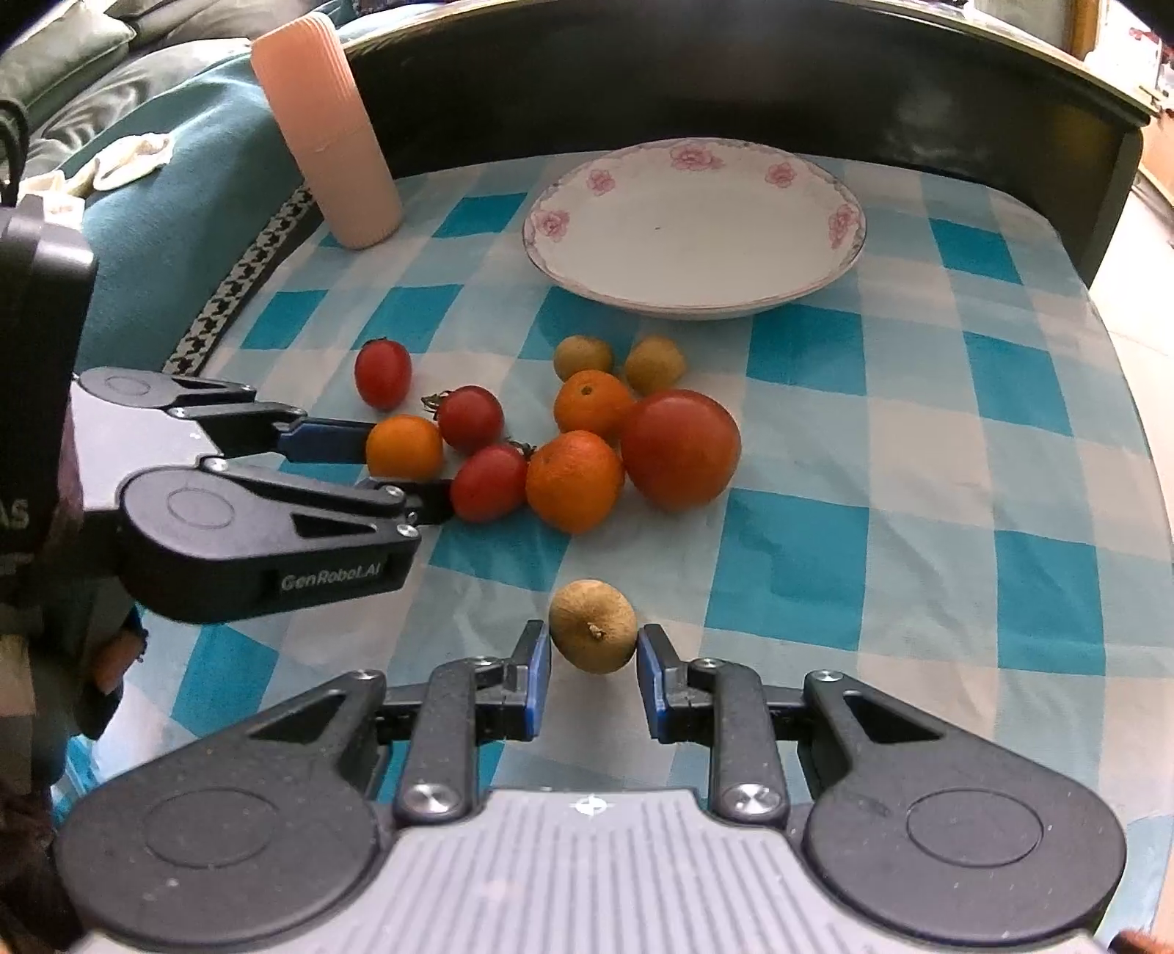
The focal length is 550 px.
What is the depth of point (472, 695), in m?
0.085
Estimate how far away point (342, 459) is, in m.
0.214
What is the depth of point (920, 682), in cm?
15.5
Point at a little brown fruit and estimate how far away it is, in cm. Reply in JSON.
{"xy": [593, 624], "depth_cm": 14.0}
